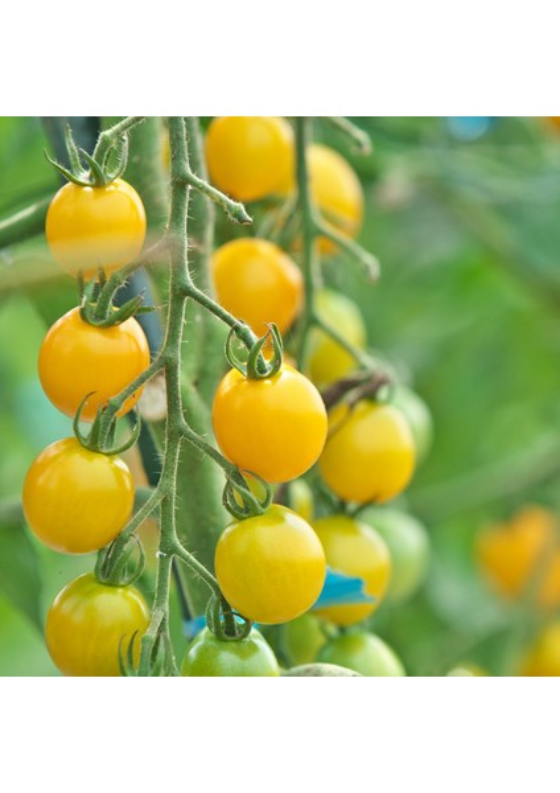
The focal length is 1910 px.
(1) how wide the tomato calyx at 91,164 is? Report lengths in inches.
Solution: 0.8 inches.
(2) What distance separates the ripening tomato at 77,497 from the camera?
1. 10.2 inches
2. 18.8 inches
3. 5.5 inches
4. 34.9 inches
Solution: 2
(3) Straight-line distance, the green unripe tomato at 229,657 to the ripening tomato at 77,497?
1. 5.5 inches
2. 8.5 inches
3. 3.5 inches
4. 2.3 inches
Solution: 4
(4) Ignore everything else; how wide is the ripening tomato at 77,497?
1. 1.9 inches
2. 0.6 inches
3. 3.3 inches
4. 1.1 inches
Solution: 4
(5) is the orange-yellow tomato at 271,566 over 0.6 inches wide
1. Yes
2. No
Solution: 1
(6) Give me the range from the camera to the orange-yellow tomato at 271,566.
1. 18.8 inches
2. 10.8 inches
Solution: 1
